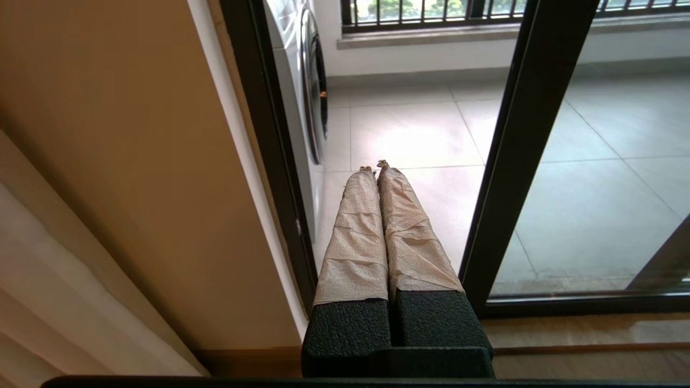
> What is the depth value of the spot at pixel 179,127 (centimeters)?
approx. 48 cm
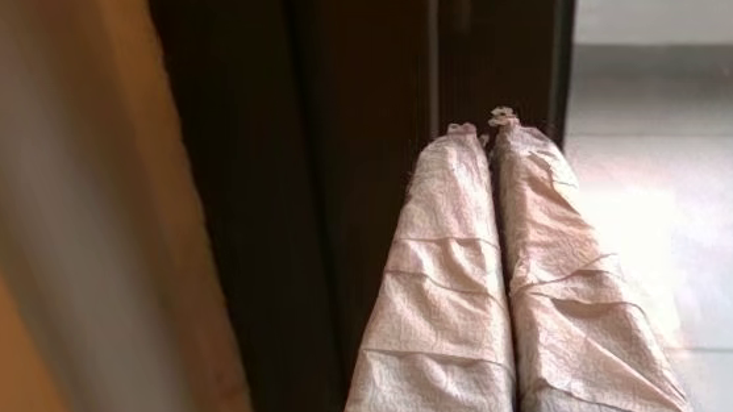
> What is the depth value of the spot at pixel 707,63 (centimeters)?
approx. 201 cm
